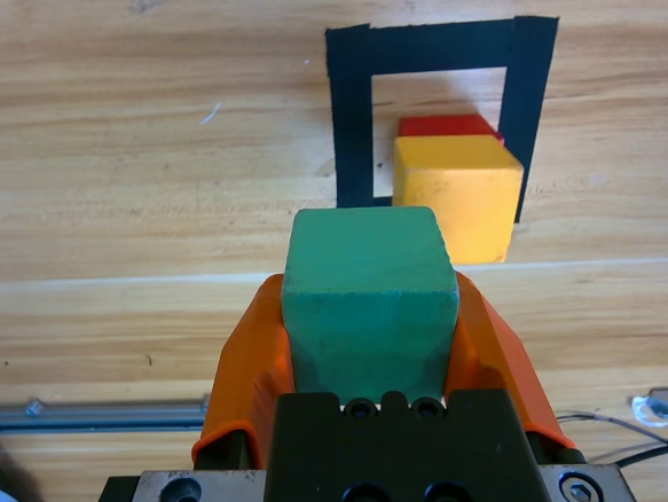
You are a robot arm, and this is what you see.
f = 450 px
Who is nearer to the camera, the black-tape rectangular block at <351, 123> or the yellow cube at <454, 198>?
the yellow cube
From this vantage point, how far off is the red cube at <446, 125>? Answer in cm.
21.0 cm
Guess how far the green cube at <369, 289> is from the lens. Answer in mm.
105 mm
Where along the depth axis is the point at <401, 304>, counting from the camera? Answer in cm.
10.5 cm
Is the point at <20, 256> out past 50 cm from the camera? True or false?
false
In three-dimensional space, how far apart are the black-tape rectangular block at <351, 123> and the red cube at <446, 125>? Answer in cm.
4.6 cm
